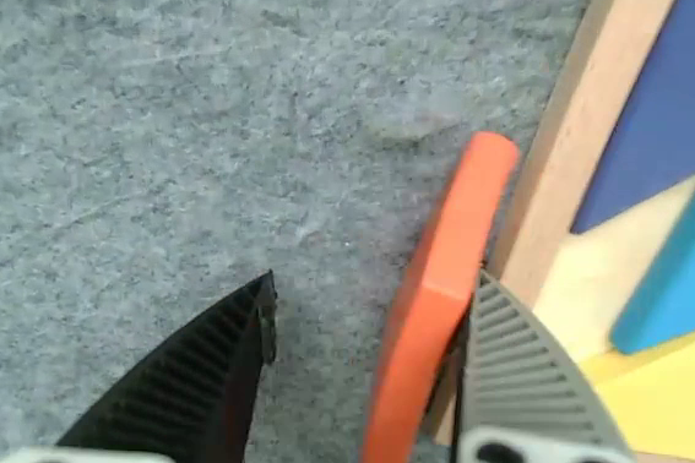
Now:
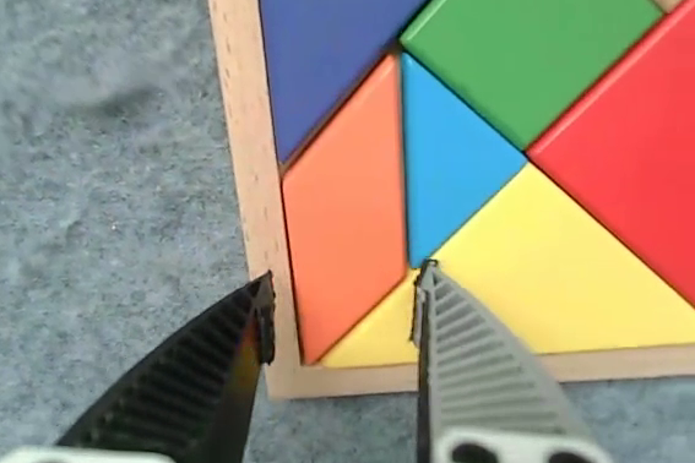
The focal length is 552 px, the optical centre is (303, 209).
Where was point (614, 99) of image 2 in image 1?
out of view
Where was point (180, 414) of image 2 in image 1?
on the gripper
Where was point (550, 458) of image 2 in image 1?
on the gripper
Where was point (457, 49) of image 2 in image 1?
out of view
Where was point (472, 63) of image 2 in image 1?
out of view
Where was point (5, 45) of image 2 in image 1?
[325, 31]
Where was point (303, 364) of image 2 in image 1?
hidden
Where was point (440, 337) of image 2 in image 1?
on the gripper
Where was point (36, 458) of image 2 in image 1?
on the gripper
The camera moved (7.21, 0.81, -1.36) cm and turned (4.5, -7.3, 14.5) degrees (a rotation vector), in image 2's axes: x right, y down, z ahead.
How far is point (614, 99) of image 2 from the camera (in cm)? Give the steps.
Match in image 1: out of view, so can't triangulate
Depth ≈ 10.8 cm
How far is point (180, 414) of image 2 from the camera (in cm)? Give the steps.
Match in image 1: it moves with the camera, so can't triangulate
Depth ≈ 8.8 cm
